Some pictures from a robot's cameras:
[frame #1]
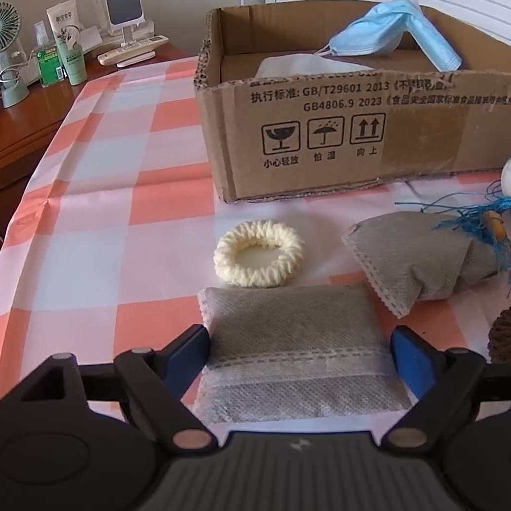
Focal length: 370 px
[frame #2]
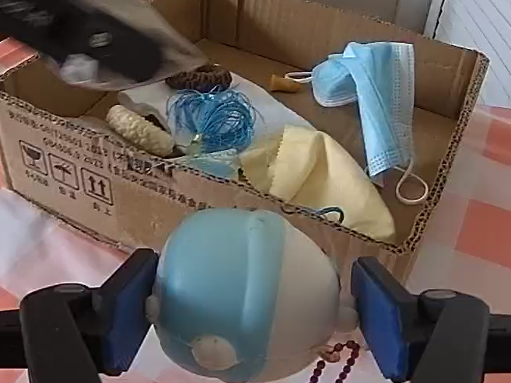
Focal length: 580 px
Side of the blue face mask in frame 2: right.
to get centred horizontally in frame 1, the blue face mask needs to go left.
